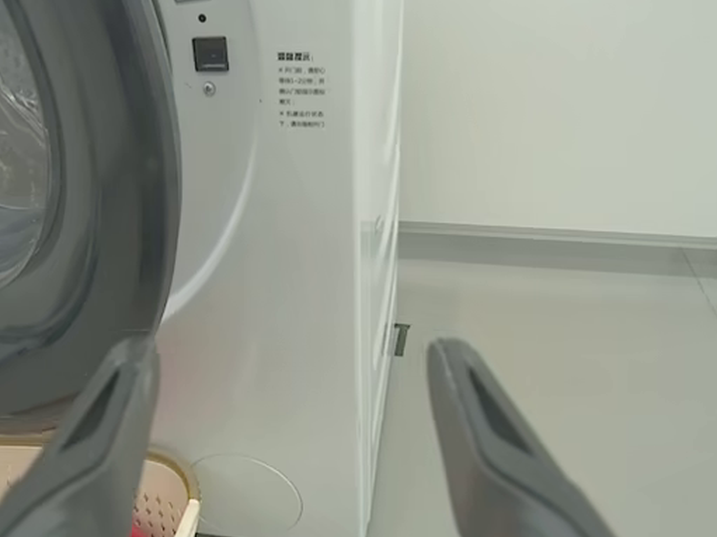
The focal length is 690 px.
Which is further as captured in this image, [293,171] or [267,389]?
[267,389]

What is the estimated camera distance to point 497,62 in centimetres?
89.8

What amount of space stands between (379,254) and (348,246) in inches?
5.81

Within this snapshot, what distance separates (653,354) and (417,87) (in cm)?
43.8

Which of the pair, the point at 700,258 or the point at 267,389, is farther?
the point at 700,258

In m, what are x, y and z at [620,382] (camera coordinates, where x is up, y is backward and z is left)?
(-0.130, -0.825, -0.293)

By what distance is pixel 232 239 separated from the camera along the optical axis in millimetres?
425

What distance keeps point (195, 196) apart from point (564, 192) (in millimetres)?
672

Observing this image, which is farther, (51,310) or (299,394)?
(299,394)

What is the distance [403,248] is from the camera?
1.110 m

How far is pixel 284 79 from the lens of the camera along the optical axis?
0.373 m

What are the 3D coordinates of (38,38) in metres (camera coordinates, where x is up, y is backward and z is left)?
(0.104, -0.296, 0.143)

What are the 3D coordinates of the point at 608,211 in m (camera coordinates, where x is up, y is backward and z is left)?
(0.077, -0.992, -0.333)

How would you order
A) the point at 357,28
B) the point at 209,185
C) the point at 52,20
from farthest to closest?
the point at 209,185 → the point at 357,28 → the point at 52,20

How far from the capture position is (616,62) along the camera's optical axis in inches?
34.76

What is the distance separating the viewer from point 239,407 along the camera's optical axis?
19.36 inches

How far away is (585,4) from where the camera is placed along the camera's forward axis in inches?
33.48

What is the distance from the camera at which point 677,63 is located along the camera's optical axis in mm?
875

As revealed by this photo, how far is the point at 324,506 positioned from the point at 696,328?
1.971 feet

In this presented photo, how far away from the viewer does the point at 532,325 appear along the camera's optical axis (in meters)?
0.924

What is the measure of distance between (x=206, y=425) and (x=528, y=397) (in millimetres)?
421

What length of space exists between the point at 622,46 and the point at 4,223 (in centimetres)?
72.8

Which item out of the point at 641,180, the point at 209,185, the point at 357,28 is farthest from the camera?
the point at 641,180
